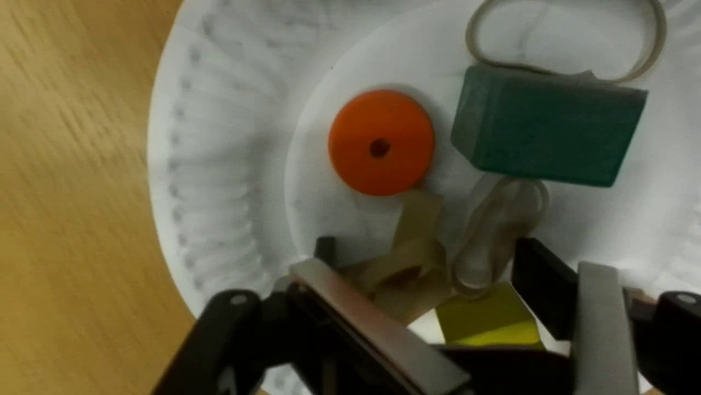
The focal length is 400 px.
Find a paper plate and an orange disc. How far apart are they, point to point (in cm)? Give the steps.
Paper plate: at (269, 61), depth ≈ 13.6 cm
Orange disc: at (380, 136), depth ≈ 14.4 cm
Difference across the image ≈ 4.5 cm
Depth difference = 14.4 - 13.6 = 0.8 cm
Distance = √(difference across the image² + depth difference²) = √(4.5² + 0.8²) = 4.6 cm
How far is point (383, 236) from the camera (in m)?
0.17
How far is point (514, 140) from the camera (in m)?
0.11
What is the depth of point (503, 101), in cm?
11.1
